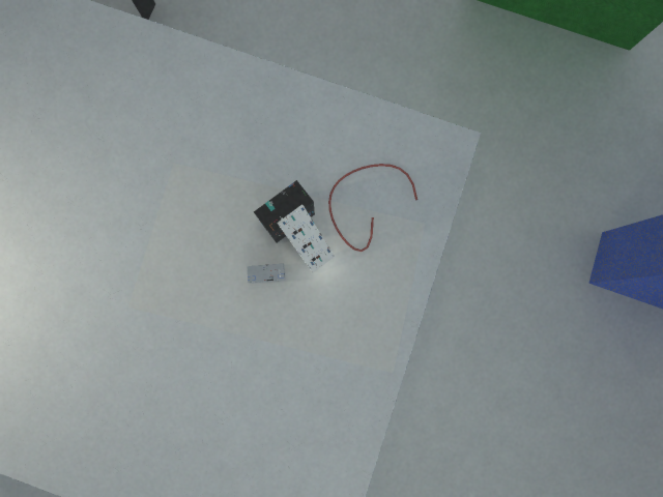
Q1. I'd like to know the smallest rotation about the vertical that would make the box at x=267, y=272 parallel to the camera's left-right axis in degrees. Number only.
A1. 4

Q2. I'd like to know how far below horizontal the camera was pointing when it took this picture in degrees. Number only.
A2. 81

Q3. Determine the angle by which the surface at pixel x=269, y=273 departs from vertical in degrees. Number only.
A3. 90

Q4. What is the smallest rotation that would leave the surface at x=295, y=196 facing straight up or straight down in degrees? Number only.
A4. 0

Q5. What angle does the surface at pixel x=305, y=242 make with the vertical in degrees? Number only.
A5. 40

